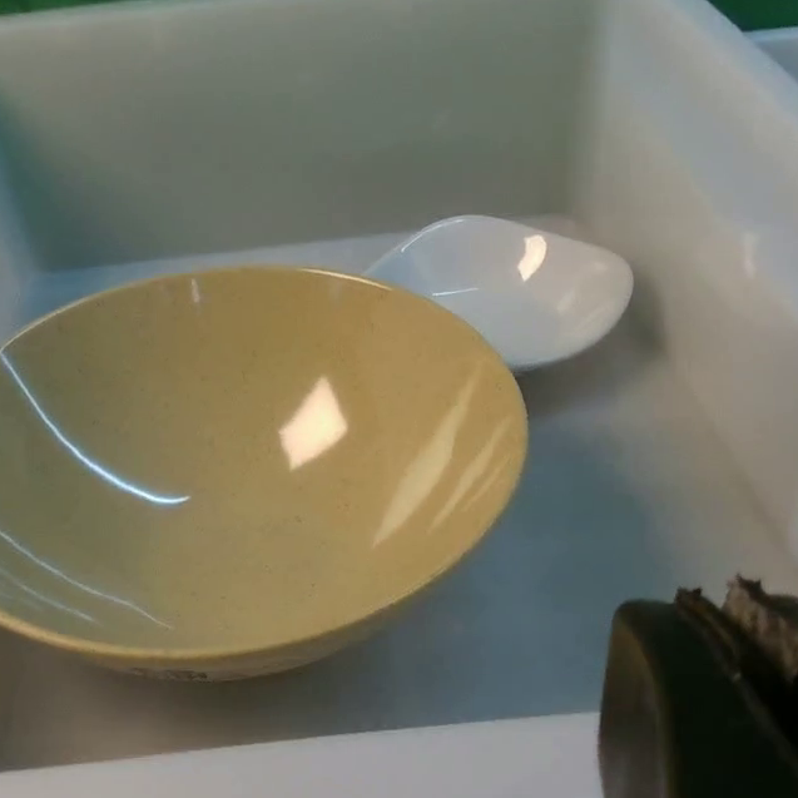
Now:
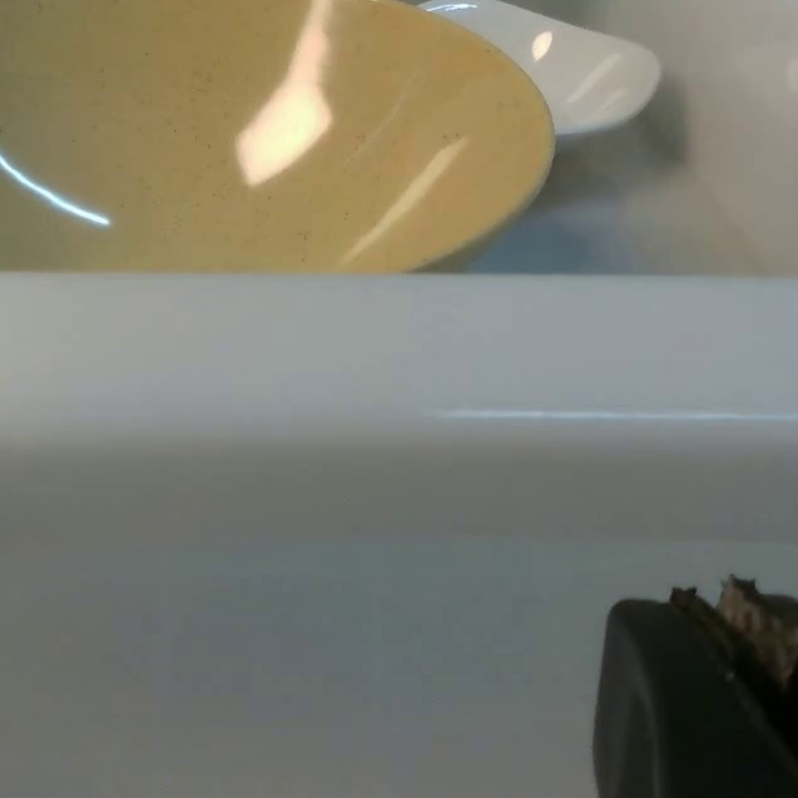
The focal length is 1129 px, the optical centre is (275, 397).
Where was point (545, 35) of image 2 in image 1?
[530, 253]
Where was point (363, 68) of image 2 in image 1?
[375, 344]
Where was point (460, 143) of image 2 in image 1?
[458, 416]
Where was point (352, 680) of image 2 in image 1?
out of view
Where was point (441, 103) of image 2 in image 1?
[440, 377]
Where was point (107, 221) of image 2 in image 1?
[181, 493]
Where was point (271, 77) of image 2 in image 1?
[301, 354]
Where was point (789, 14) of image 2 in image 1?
[729, 246]
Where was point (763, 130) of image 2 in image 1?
[721, 340]
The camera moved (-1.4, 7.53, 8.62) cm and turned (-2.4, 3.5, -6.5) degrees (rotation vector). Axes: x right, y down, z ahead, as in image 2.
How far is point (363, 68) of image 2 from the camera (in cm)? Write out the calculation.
Match in image 1: (375, 344)
Lens distortion: small
Corrected for the turn = (375, 344) rotated by (2.4, -3.5, 6.5) degrees = (314, 305)
Shift in y = 305 − 68 = 237 px
Pixels from centre = 305 − 397 = -92 px
Depth = (focal length × move down − pixels from centre × move ahead) / shift = (1129 × 7.53 − (-92) × 8.62) / 237 = (8501.37 − (-793.04)) / 237 = 9294.41 / 237 = 39.2 cm
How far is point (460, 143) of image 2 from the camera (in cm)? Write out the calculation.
Match in image 1: (458, 416)
Lens distortion: small
Corrected for the turn = (458, 416) rotated by (2.4, -3.5, 6.5) degrees = (387, 385)
Shift in y = 385 − 143 = 242 px
Pixels from centre = 385 − 397 = -12 px
Depth = (focal length × move down − pixels from centre × move ahead) / shift = (1129 × 7.53 − (-12) × 8.62) / 242 = (8501.37 − (-103.44)) / 242 = 8604.81 / 242 = 35.6 cm
